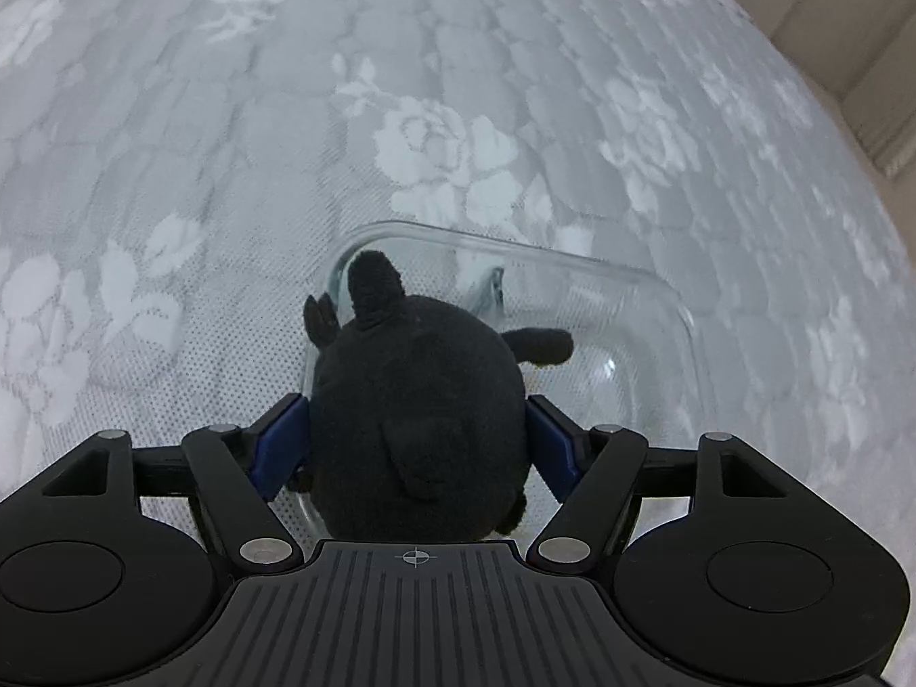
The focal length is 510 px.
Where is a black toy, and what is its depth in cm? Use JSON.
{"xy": [419, 453], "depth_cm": 11.9}
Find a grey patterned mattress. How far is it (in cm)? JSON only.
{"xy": [129, 139], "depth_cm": 26.5}
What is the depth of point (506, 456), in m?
0.12
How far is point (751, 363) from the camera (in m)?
0.30
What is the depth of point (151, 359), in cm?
20.5
